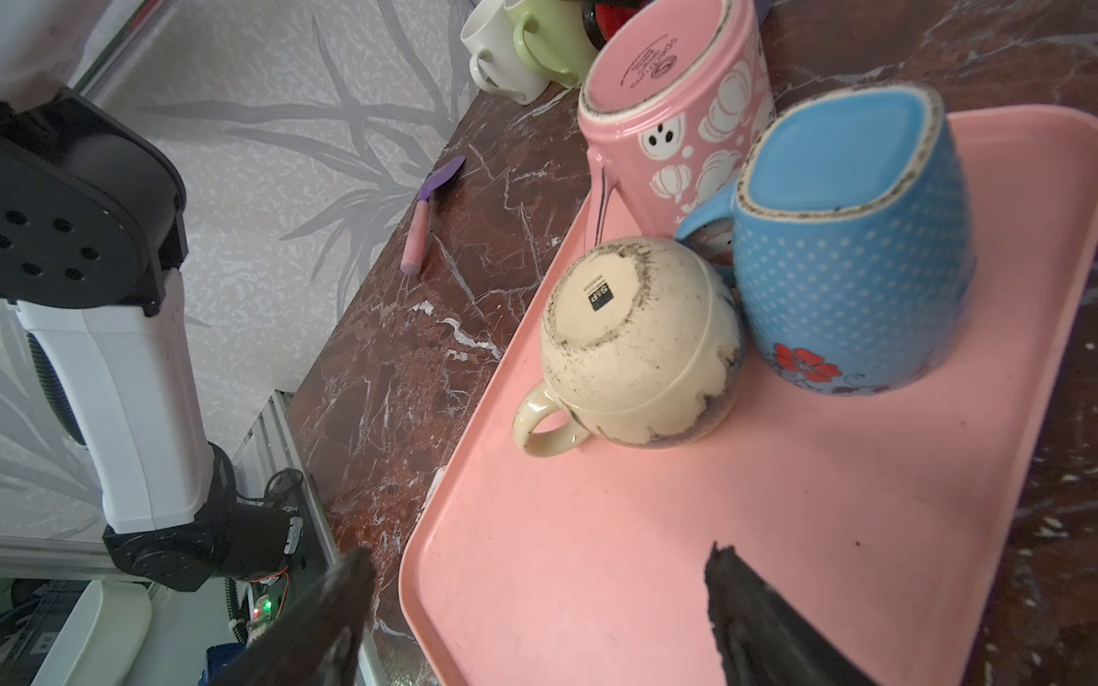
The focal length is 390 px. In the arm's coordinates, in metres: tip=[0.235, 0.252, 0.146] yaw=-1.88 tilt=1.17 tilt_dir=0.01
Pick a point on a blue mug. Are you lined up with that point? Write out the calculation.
Blue mug: at (844, 206)
Spot straight below the gripper: (698, 593)
Offset right in the image ≈ 0.096 m
Offset up in the image ≈ 0.084 m
Image right, in the arm's axes = (cos(yaw), sin(yaw)) = (cos(-1.88), sin(-1.88)) = (-0.304, -0.953)
Image up, in the arm's axes = (-sin(yaw), cos(yaw)) = (0.953, -0.304)
Move = offset right × image right + offset up × image up = 0.096 × (-0.304, -0.953) + 0.084 × (0.953, -0.304) = (0.051, -0.117) m
Target = tip + move = (0.235, 0.252) + (0.051, -0.117) = (0.286, 0.135) m
Distance to move = √(0.051² + (-0.117)²) = 0.128 m
Lined up (within 0.02 m)? 0.128 ≥ 0.02, so no
